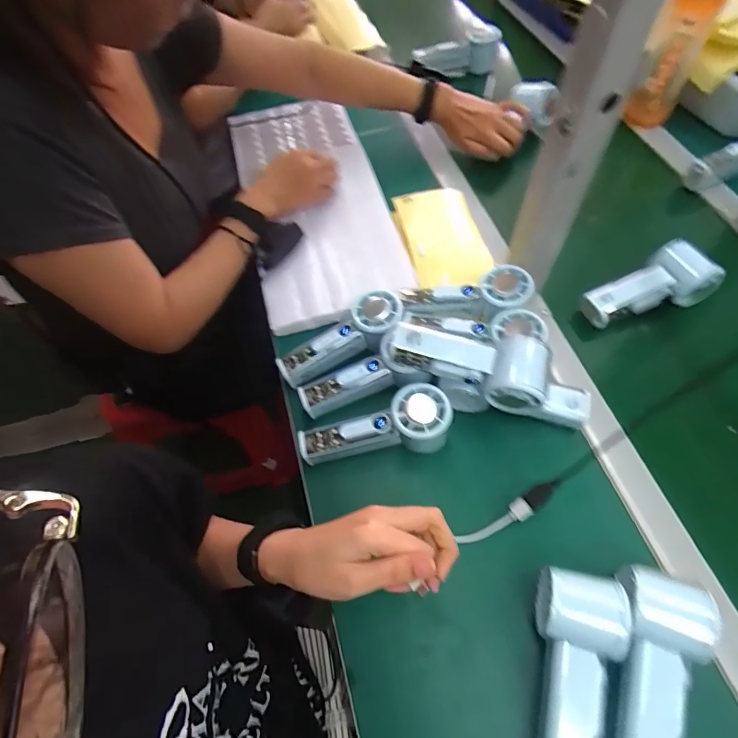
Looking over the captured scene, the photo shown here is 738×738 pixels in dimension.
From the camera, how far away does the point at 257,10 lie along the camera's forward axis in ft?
2.847

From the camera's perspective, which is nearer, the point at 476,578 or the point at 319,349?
the point at 476,578

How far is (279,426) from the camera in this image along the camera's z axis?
103.4cm

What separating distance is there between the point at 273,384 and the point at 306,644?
391 millimetres

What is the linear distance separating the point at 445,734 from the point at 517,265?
1.494ft

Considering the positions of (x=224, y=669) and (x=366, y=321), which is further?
(x=366, y=321)

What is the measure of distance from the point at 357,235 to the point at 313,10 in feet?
1.460

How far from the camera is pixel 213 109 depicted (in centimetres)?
71.0

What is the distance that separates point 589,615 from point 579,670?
0.142 feet

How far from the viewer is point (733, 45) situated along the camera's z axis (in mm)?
657

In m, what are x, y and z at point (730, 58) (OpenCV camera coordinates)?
(0.551, -0.474, 0.660)

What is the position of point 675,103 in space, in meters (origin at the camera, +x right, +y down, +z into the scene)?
(0.498, -0.432, 0.704)

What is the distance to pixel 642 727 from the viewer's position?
1.035 feet

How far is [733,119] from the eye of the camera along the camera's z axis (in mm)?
667

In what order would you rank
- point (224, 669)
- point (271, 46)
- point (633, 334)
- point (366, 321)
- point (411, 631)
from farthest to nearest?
1. point (633, 334)
2. point (271, 46)
3. point (366, 321)
4. point (411, 631)
5. point (224, 669)

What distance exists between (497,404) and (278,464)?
0.781 metres

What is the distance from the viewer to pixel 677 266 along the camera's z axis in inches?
20.10

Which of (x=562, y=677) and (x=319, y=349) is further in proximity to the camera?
(x=319, y=349)

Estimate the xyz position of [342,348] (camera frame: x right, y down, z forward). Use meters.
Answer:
(-0.030, -0.023, 0.491)

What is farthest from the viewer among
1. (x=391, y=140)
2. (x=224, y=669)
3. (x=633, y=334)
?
(x=633, y=334)

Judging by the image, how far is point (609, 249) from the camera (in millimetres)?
909

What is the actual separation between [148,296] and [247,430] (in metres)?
0.590

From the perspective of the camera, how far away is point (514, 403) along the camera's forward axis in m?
0.413
